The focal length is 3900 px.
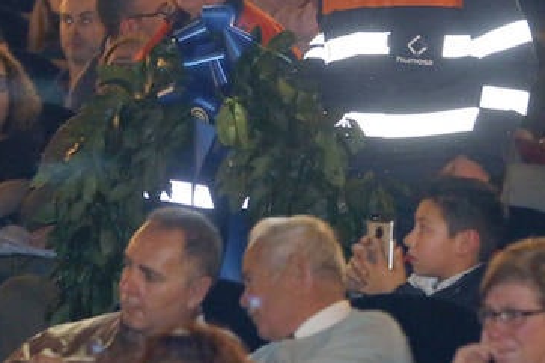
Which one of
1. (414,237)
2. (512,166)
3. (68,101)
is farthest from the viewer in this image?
(68,101)

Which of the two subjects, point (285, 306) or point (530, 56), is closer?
point (285, 306)

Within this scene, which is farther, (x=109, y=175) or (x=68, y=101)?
(x=68, y=101)

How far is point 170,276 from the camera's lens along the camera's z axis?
28.1 ft

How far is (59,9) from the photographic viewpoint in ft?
49.1

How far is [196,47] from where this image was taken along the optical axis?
978cm

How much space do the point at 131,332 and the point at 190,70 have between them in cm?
113

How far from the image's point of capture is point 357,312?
8.30 m

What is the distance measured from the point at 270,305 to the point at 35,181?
163cm

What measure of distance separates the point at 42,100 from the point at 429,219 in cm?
465

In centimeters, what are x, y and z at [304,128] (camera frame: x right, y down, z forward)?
(8, -13, 952)

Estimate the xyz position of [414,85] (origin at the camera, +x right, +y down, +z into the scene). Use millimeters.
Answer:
(367, -249, 10057)

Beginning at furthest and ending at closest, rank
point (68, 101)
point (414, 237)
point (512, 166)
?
1. point (68, 101)
2. point (512, 166)
3. point (414, 237)

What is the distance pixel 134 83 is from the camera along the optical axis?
9802 mm

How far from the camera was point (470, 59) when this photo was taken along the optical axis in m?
9.94

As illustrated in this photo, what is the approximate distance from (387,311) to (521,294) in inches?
47.1

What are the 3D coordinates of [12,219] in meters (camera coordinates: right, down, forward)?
(-0.79, 0.11, 11.80)

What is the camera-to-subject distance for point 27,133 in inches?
482

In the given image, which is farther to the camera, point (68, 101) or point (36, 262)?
point (68, 101)

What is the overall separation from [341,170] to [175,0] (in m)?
1.15

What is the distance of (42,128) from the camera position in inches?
492

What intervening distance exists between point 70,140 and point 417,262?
4.25 ft

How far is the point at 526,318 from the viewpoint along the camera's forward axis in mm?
7466
